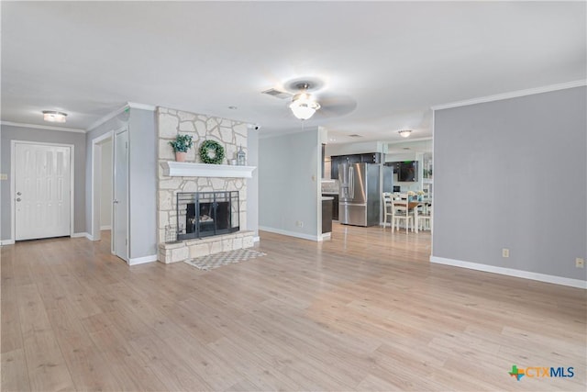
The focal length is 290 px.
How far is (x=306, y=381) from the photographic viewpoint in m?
1.92

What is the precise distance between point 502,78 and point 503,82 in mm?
160

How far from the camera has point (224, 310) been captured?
2.99 metres

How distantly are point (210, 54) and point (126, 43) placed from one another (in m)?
0.73

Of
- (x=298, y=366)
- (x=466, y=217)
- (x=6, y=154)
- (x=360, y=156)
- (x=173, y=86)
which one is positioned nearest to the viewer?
(x=298, y=366)

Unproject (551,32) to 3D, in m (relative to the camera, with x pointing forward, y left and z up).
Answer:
(2.43, -2.14, 1.35)

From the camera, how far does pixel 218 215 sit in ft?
18.5

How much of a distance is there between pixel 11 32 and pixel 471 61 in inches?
165

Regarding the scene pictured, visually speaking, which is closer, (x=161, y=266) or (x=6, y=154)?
(x=161, y=266)

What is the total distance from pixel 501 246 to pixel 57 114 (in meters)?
7.44

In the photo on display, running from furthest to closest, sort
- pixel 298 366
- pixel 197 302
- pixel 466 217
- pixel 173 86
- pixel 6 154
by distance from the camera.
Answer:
pixel 6 154 > pixel 466 217 > pixel 173 86 > pixel 197 302 > pixel 298 366

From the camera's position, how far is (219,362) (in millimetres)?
2129

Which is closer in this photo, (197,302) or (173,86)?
(197,302)

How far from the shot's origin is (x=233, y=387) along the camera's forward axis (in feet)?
6.09

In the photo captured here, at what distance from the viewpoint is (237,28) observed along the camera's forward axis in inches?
93.0

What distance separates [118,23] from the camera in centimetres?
230

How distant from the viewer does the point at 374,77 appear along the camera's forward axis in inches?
136

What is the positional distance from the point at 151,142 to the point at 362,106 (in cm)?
348

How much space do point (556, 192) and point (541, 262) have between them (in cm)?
94

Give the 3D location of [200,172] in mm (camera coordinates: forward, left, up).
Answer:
(5168, 1635, 419)

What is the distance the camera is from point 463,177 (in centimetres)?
453

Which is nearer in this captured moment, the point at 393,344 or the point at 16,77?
the point at 393,344

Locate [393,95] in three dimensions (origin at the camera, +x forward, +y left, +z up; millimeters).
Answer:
(4117, -1405, 1412)
